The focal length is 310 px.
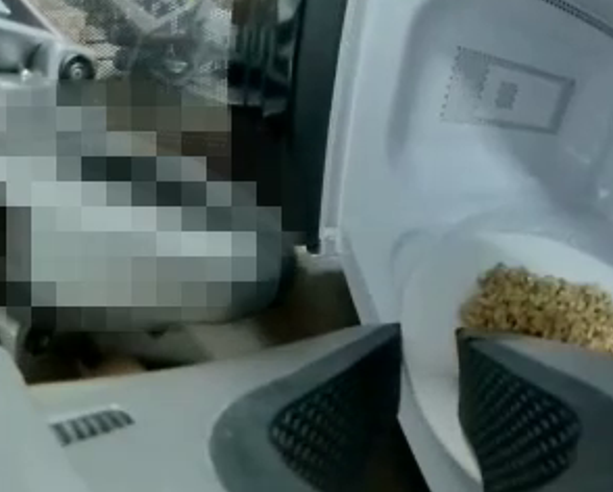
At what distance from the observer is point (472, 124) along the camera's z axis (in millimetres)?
200

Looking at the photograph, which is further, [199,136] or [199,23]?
[199,136]

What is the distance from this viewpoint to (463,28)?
0.145 meters

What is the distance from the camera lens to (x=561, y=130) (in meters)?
0.204

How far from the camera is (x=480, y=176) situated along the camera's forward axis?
0.219 metres

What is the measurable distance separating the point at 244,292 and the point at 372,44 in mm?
132

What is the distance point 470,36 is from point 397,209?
4.95 inches

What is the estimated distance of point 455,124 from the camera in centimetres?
20.0

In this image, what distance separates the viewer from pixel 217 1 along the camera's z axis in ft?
0.487

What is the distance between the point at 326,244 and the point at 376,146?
0.267 feet

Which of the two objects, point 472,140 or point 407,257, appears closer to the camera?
point 407,257

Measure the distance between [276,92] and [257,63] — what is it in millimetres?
20

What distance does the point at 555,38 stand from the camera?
0.469 feet

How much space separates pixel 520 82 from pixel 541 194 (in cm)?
10.6

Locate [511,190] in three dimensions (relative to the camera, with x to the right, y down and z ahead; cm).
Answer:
(16.8, -4.1, 22.1)

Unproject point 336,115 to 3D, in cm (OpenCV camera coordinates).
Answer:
(1.4, -7.2, 16.8)

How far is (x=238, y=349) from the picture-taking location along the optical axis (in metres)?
0.199

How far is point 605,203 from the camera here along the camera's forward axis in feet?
0.710

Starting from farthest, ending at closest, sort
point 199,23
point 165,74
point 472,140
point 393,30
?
point 472,140, point 165,74, point 199,23, point 393,30

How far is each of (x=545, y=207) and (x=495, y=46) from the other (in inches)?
5.92

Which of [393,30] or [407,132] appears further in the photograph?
[407,132]

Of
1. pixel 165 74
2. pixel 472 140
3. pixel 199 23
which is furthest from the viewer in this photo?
pixel 472 140

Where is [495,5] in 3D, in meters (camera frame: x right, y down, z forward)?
(0.103, -0.144, 0.128)
